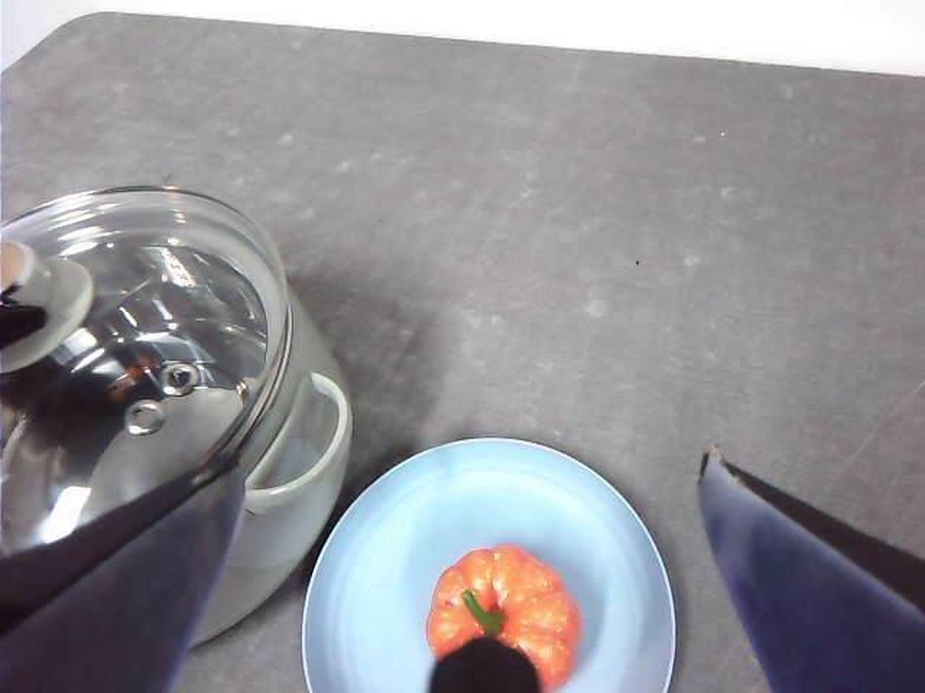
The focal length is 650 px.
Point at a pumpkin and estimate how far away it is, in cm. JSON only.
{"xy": [506, 608], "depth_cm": 31.8}
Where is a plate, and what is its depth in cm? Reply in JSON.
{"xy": [392, 549], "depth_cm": 39.5}
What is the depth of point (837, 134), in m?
0.56
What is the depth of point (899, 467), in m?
0.39
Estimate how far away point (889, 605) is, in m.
0.08
